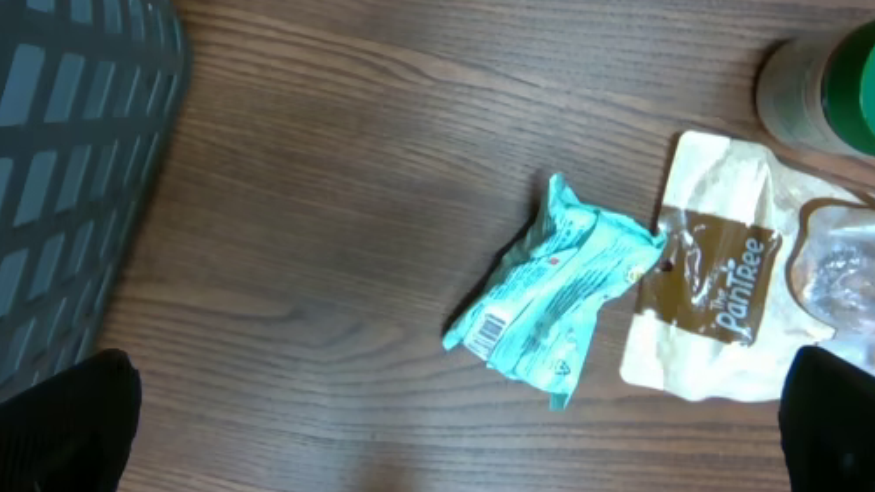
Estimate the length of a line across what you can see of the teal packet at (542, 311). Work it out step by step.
Real span ≈ 11.1 cm
Endpoints: (503, 374), (605, 211)
Apparent span = √((605 − 503)² + (374 − 211)²) = 192 px
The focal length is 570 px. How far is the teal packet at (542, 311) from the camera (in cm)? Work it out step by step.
Distance from the camera = focal length × real span ÷ apparent span = 570 × 11.1 ÷ 192 = 33.0 cm
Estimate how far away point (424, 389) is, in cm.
35.0
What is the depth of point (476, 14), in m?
0.323
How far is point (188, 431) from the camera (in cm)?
35.2
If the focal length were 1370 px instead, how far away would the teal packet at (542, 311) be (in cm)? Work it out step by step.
Distance from the camera = focal length × real span ÷ apparent span = 1370 × 11.1 ÷ 192 = 79.2 cm
